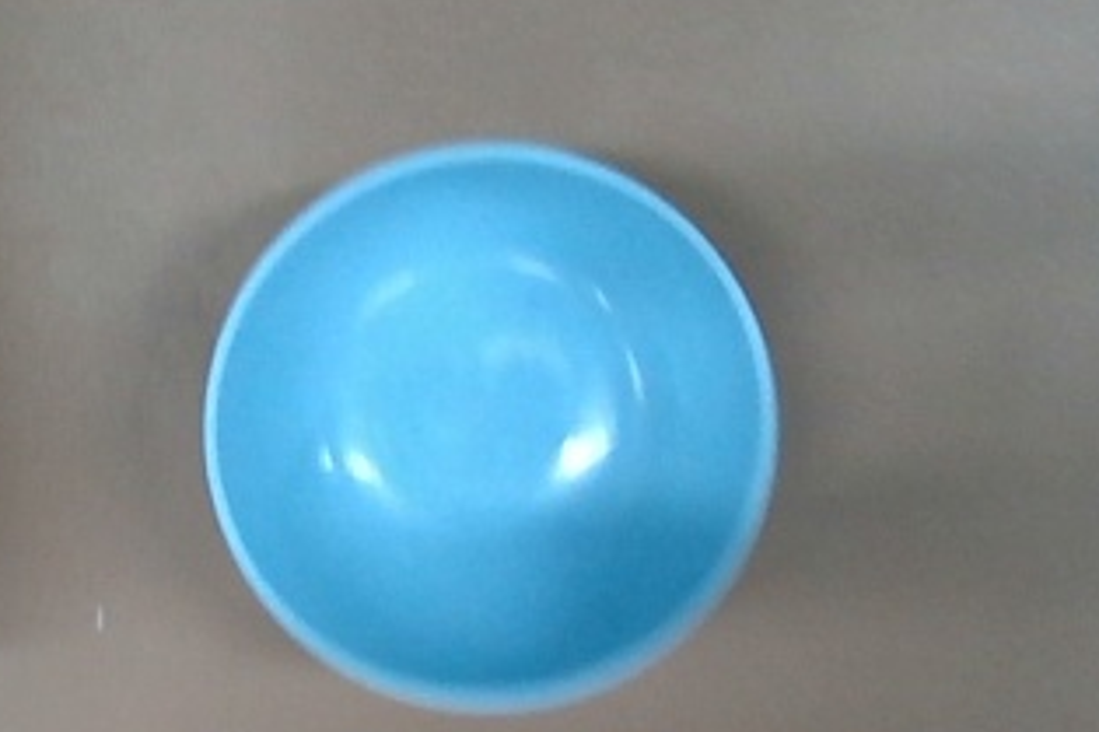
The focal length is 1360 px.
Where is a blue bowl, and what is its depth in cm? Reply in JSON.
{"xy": [491, 387], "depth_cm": 34.8}
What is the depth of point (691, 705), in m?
0.386
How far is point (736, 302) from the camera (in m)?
0.314
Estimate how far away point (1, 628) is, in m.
0.390
